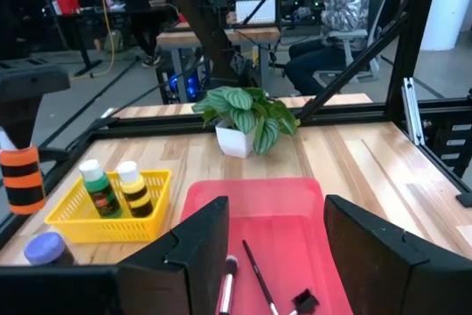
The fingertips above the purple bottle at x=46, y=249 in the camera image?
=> yes
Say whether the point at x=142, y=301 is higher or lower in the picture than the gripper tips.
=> lower
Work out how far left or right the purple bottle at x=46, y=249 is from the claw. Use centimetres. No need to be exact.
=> left by 22 cm
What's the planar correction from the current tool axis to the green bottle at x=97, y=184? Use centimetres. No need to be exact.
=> left by 24 cm / down by 12 cm
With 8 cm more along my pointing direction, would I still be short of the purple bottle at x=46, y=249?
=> yes
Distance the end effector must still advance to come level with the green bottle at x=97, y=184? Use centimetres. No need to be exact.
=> 28 cm
